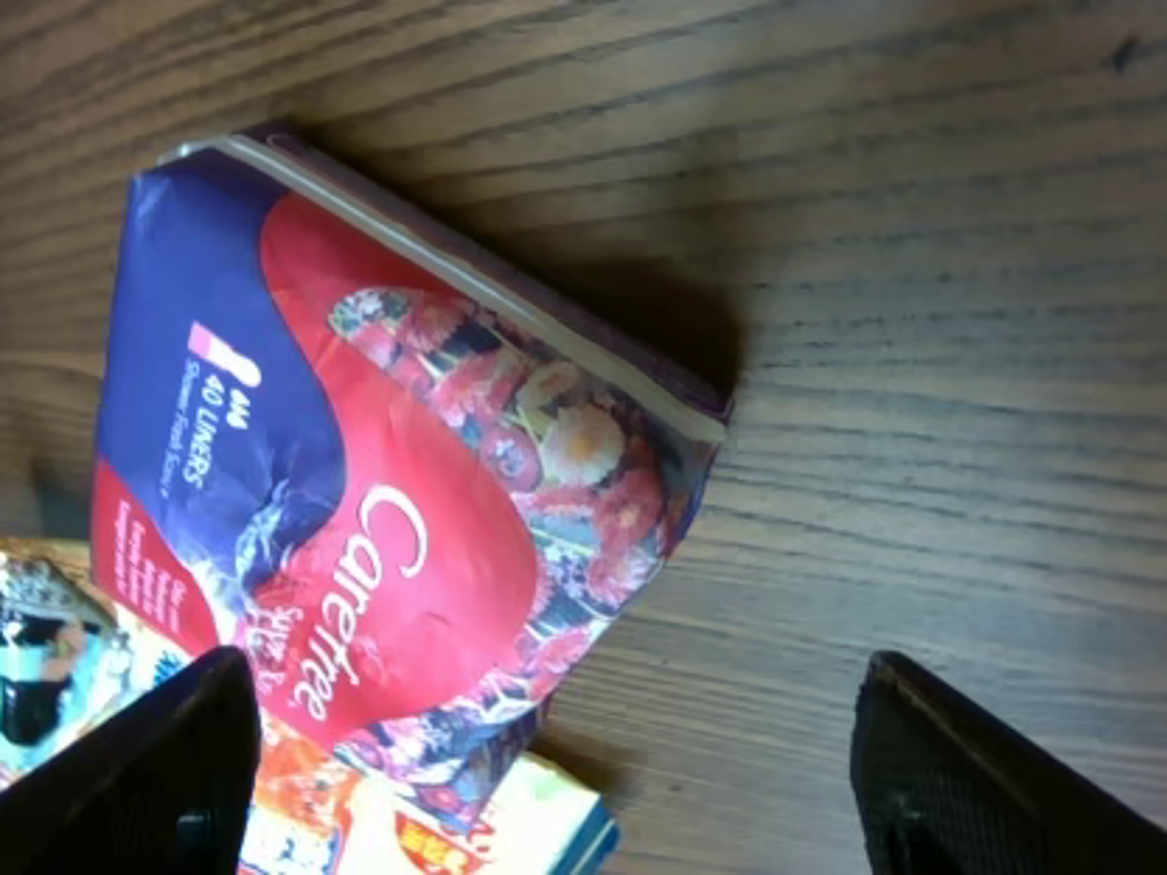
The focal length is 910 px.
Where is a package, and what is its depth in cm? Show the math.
Pixel: (405, 455)
Endpoints: (112, 322), (608, 623)
Apparent span = sqrt((608 - 112)^2 + (623 - 322)^2) = 580 px
Real span: about 11.1 cm
Depth = focal length * real span / apparent span = 910 * 11.1 / 580 = 17.4 cm
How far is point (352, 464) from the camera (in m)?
0.165
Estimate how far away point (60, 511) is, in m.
0.317
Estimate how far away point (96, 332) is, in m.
0.265
